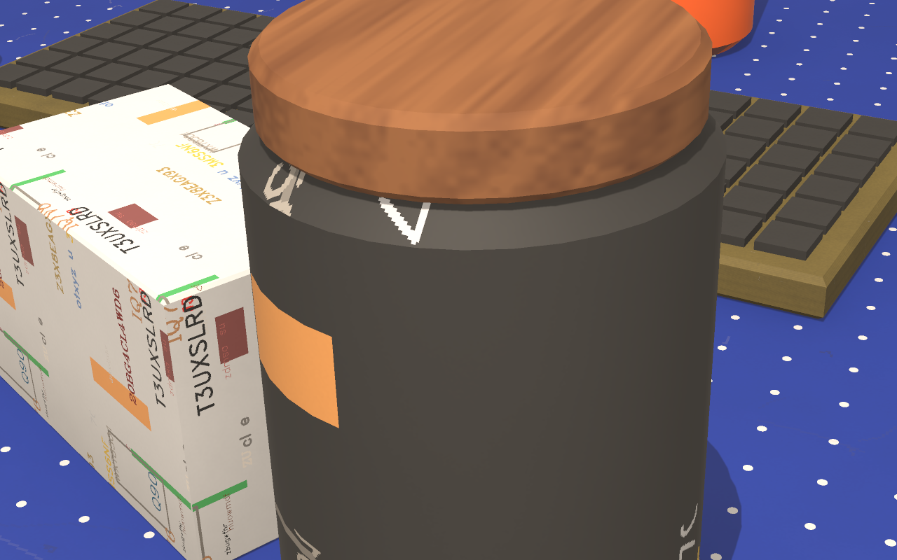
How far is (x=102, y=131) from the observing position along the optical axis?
1.248 feet

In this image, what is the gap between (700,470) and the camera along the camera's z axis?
0.894 ft

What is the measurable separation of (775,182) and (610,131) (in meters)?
0.26

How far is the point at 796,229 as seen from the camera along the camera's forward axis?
44.1cm

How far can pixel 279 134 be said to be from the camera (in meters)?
0.23

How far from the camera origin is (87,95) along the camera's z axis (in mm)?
560

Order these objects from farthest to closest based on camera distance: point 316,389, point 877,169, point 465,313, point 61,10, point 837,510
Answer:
point 61,10 > point 877,169 > point 837,510 > point 316,389 > point 465,313

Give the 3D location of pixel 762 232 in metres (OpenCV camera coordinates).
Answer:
(0.095, -0.015, 0.440)

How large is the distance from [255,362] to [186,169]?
0.208 ft

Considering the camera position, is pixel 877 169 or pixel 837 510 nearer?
pixel 837 510

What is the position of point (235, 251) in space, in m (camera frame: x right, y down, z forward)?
(-0.047, -0.006, 0.317)

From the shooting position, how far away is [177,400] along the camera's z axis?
31.0 centimetres

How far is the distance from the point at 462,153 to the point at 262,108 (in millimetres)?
40

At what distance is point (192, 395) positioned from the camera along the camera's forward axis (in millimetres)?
312

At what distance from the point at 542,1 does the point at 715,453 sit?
151mm

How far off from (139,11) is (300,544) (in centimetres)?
42.9

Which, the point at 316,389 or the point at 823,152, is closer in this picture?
the point at 316,389

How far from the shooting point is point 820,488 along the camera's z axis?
355mm

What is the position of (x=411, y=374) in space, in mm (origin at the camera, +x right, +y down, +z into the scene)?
(-6, 15, 233)

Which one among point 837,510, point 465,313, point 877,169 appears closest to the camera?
point 465,313

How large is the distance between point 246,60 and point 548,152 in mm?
390

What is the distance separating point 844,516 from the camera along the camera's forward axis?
34.5cm

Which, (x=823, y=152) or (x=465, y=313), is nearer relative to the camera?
(x=465, y=313)
